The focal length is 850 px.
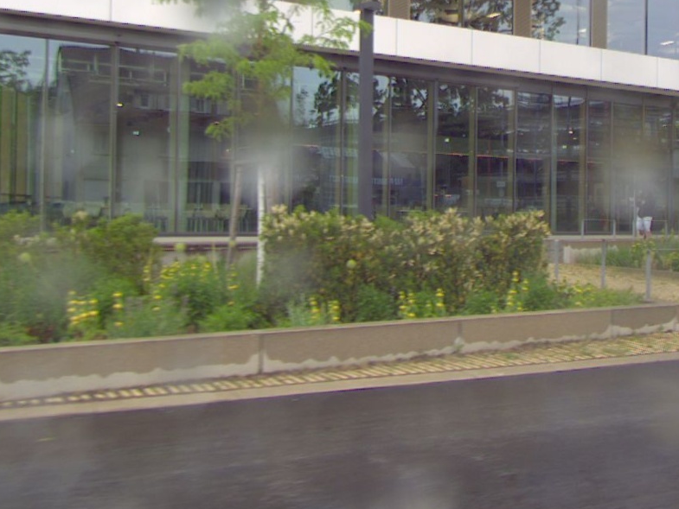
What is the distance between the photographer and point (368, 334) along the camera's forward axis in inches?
298

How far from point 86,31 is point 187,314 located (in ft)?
47.7

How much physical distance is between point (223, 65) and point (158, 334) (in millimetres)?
5412

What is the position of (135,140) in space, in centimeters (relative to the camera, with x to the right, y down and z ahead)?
(-1326, -723, 5620)

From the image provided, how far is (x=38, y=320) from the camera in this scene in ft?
28.5

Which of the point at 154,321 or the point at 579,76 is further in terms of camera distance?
the point at 579,76

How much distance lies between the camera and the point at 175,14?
70.4 ft

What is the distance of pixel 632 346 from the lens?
8.20 m

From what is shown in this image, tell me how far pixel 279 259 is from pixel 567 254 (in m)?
9.29

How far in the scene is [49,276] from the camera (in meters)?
10.1

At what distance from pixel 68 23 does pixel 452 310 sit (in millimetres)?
15203

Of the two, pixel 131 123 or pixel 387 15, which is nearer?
pixel 387 15

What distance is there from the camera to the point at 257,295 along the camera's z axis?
372 inches

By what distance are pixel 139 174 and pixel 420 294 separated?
1960 inches

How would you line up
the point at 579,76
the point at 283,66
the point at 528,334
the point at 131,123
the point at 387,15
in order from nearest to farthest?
the point at 528,334, the point at 283,66, the point at 387,15, the point at 579,76, the point at 131,123

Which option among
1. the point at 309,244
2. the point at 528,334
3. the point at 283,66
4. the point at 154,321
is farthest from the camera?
the point at 283,66

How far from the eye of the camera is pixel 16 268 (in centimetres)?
944

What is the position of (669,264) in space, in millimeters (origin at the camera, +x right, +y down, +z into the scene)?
(5914, 172, 14937)

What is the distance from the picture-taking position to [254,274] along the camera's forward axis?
11.4 m

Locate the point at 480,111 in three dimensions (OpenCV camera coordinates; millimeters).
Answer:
(6845, -6593, 40390)

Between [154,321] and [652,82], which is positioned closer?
[154,321]

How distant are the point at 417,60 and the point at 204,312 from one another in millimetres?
18765

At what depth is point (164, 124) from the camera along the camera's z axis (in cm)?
5726
